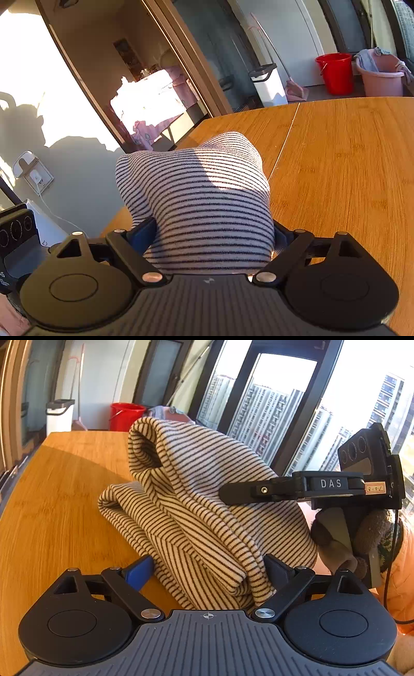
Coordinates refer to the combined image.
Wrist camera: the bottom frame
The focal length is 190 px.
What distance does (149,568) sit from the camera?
128 millimetres

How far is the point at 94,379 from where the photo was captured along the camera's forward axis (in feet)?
4.128

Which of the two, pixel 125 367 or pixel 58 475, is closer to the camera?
pixel 58 475

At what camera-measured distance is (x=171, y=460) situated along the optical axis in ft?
0.445

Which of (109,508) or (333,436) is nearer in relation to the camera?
(109,508)

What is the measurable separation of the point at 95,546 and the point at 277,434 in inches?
46.15

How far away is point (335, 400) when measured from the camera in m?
0.712

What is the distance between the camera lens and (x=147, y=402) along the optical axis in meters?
1.723

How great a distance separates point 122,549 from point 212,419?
5.868 feet

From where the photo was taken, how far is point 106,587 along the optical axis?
79mm

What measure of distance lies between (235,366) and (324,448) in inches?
45.17

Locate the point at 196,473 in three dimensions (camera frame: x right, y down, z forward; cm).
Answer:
(-0.9, -2.9, 14.9)

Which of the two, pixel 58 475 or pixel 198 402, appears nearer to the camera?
pixel 58 475

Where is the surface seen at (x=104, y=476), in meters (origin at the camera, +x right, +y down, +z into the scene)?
(-0.144, -0.049, 0.242)

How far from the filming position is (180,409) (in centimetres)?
189.4

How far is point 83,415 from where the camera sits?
1436 millimetres

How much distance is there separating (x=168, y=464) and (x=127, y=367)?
1.973 metres
